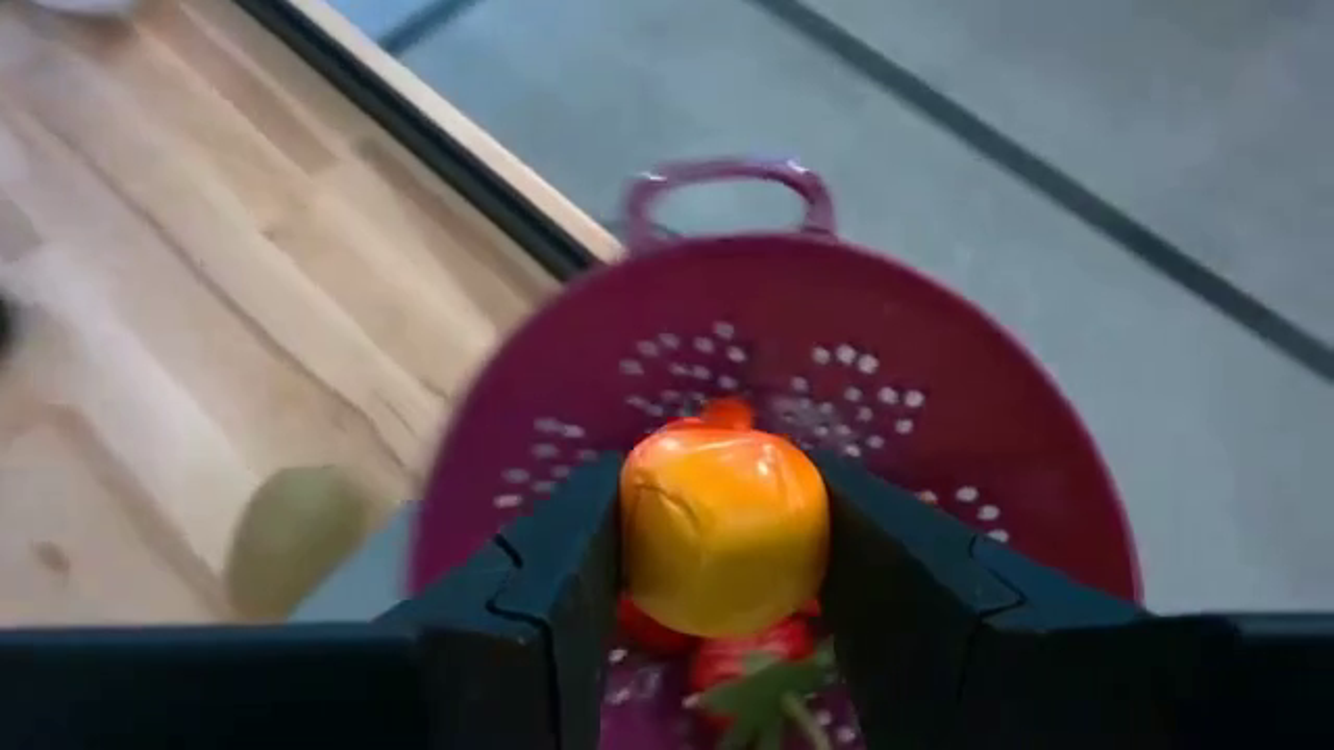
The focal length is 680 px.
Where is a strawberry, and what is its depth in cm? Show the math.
Location: (753, 673)
Opposite edges: (688, 680), (824, 683)
Span in pixels = √((824 - 688)² + (683 - 680)²) = 136 px
Actual span ≈ 3.2 cm
Distance = focal length · actual span / span in pixels = 680 · 3.2 / 136 = 16.0 cm
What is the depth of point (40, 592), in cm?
32.4
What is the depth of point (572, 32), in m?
1.57
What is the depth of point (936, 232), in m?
1.41
